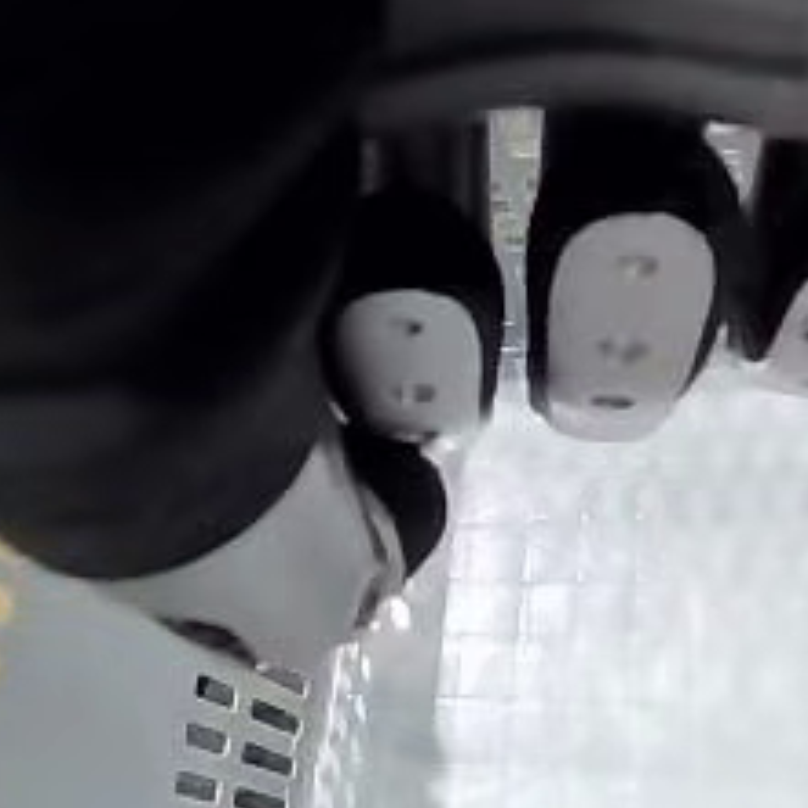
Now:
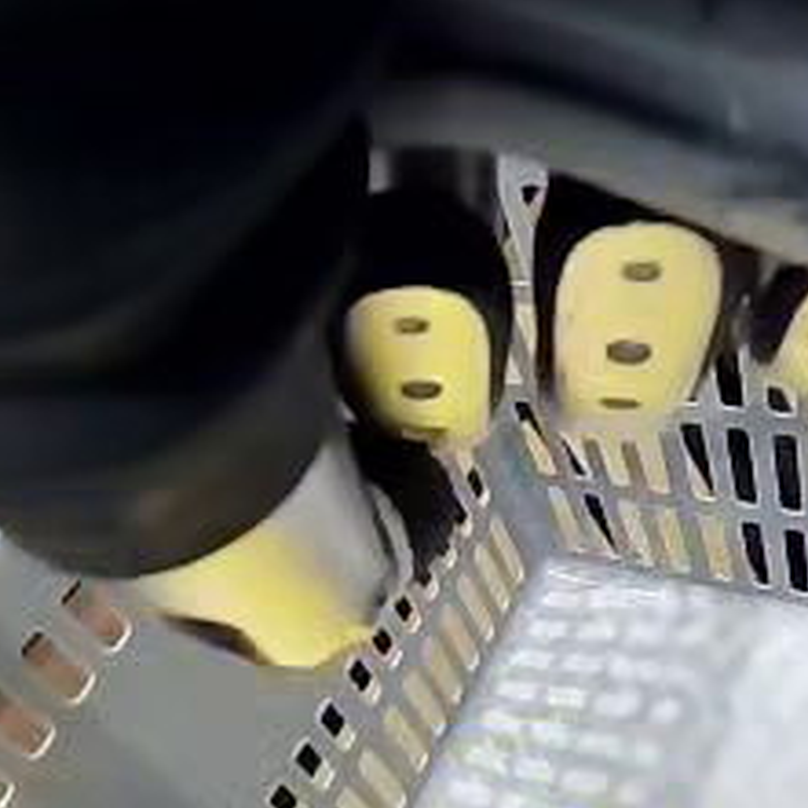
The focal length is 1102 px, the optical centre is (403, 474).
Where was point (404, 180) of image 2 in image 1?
on the gripper
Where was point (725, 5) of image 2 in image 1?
on the gripper
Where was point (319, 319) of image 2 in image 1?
on the gripper
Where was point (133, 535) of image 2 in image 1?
on the gripper
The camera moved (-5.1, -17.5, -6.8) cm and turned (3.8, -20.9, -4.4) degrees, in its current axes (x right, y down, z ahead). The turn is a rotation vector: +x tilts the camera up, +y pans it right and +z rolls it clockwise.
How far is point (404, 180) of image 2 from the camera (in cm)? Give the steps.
Match in image 1: it moves with the camera, so can't triangulate
Depth ≈ 8.9 cm
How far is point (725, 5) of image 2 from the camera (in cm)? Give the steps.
Match in image 1: it moves with the camera, so can't triangulate
Depth ≈ 6.1 cm
